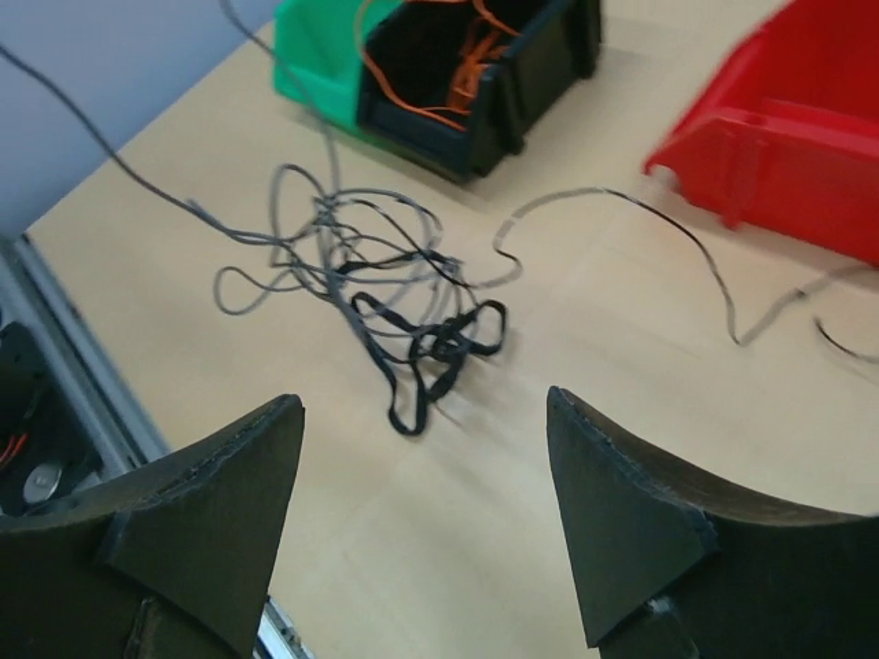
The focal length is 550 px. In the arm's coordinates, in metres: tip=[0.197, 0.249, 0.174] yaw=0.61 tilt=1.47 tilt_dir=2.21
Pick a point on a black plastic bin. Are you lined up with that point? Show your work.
Black plastic bin: at (416, 44)
Going straight down, the gripper lands at: (524, 533)
Error right in the image: about -0.036 m
Error up in the image: about 0.345 m
Image right, in the arm's axes = (cos(yaw), sin(yaw)) = (cos(0.61), sin(0.61)) = (0.820, 0.573)
Image up, in the arm's axes = (-sin(yaw), cos(yaw)) = (-0.573, 0.820)
Move = error right * image right + error up * image up = -0.036 * (0.820, 0.573) + 0.345 * (-0.573, 0.820) = (-0.227, 0.262) m
New position = tip + move = (0.197, 0.249) + (-0.227, 0.262) = (-0.030, 0.511) m
Length of the move = sqrt((-0.227)^2 + 0.262^2) = 0.347 m
Lined up (within 0.02 m)? 0.347 >= 0.02, so no
